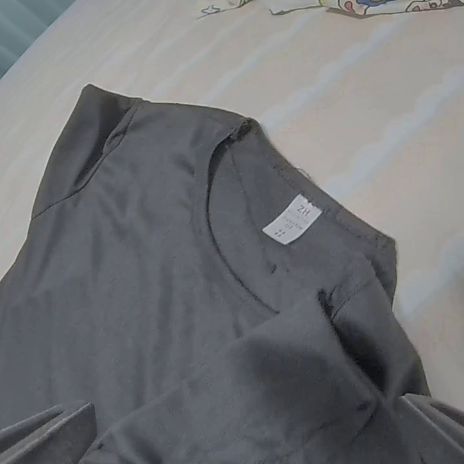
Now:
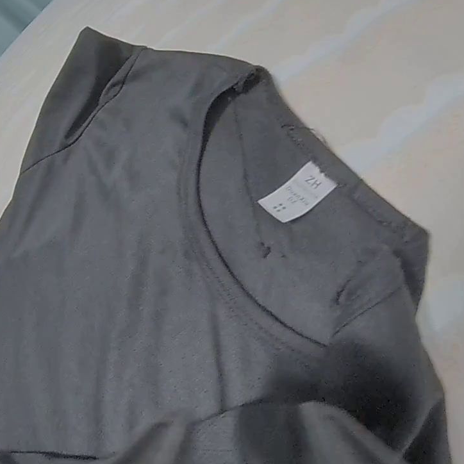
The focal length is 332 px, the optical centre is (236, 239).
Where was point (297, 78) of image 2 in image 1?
[281, 126]
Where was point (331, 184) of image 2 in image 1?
[317, 211]
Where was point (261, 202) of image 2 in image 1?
[265, 230]
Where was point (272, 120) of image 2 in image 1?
[265, 162]
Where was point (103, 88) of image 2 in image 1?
[106, 138]
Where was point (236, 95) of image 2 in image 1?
[232, 143]
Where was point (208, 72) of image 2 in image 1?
[205, 123]
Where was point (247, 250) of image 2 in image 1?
[257, 269]
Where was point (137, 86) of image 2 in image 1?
[138, 136]
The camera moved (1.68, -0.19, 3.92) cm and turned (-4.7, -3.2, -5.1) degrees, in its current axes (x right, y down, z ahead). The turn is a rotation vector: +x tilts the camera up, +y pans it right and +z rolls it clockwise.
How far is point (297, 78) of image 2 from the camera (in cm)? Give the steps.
Match in image 1: (281, 126)
Lens distortion: too large to triangulate
Depth by eye ≈ 18.1 cm
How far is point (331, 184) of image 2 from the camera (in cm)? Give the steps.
Match in image 1: (317, 211)
Lens distortion: small
Without the rotation = (317, 211) rotated by (4.7, 3.2, 5.1) degrees = (341, 191)
Parallax in x = 341 − 331 = 10 px
Pixels from centre = 341 − 236 = 105 px
Depth = (focal length × move right − pixels from centre × move ahead) / parallax = (332 × 1.68 − 105 × 3.92) / 10 = (557.76 − 411.6) / 10 = 146.16 / 10 = 14.6 cm
